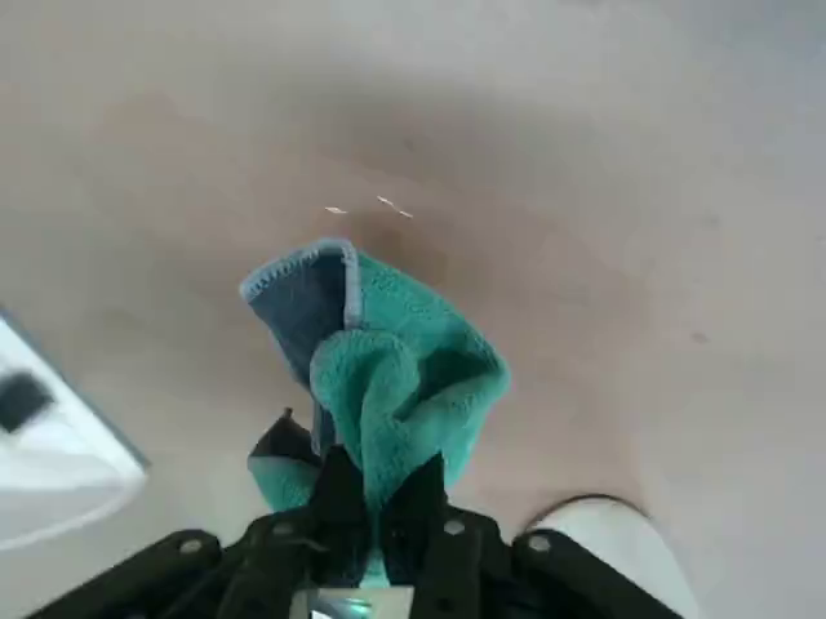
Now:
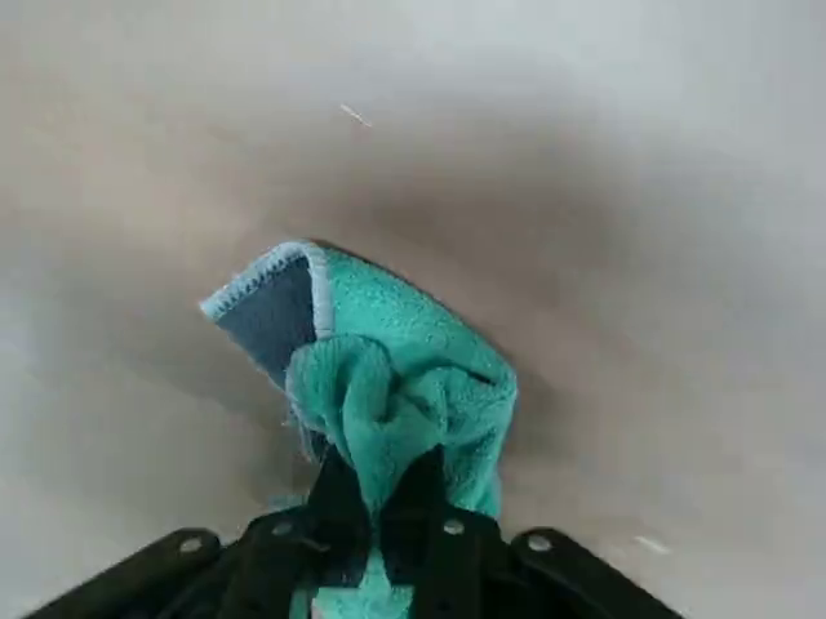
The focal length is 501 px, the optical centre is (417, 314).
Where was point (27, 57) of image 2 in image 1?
[249, 143]
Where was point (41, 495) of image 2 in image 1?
[246, 392]
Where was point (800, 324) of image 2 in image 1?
[637, 203]
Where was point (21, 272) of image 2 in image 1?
[239, 256]
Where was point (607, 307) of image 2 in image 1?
[549, 212]
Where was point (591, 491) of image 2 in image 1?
[559, 310]
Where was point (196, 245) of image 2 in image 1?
[340, 221]
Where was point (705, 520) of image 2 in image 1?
[617, 312]
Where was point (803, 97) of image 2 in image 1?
[613, 105]
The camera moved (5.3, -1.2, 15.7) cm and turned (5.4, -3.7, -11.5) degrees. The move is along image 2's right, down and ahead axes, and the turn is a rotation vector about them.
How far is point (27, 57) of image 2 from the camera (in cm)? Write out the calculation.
Match in image 1: (249, 143)
Lens distortion: small
Without the rotation = (249, 143) rotated by (-5.4, 3.7, 11.5) degrees = (319, 171)
Disparity in x = 319 - 27 = 292 px
Pixels from centre = 319 - 417 = -98 px
Depth = (focal length · move right - pixels from centre · move ahead) / disparity = (501 · 5.3 - (-98) · 15.7) / 292 = (2655.3 - (-1538.6)) / 292 = 4193.9 / 292 = 14.4 cm
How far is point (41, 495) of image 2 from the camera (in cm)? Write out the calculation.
Match in image 1: (246, 392)
Lens distortion: small
Without the rotation = (246, 392) rotated by (-5.4, 3.7, 11.5) degrees = (262, 406)
Disparity in x = 262 - 41 = 221 px
Pixels from centre = 262 - 417 = -155 px
Depth = (focal length · move right - pixels from centre · move ahead) / disparity = (501 · 5.3 - (-155) · 15.7) / 221 = (2655.3 - (-2433.5)) / 221 = 5088.8 / 221 = 23.0 cm
